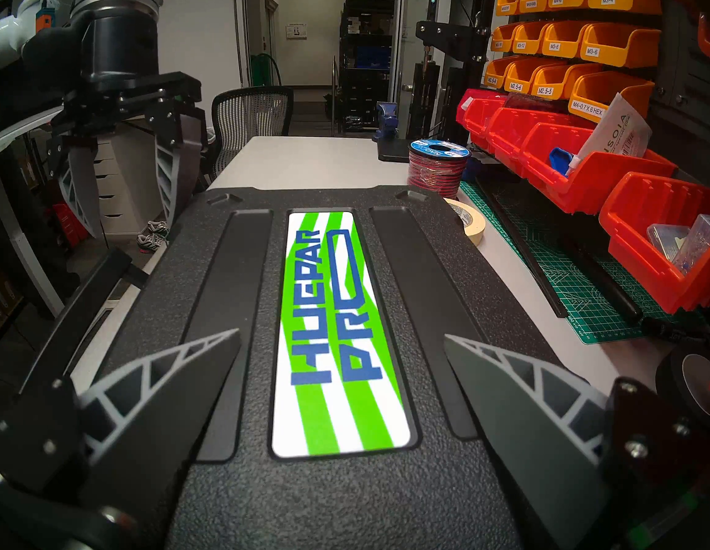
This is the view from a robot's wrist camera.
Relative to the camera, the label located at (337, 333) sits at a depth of 4.8 in.
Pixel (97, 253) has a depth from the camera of 68.9 in.
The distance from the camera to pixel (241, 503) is 2.6 in.
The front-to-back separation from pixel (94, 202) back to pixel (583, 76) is 4.9 in.
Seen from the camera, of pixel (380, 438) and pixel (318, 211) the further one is pixel (318, 211).
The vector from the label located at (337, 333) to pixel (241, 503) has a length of 2.7 in.
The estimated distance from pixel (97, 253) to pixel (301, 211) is 90.4 in.
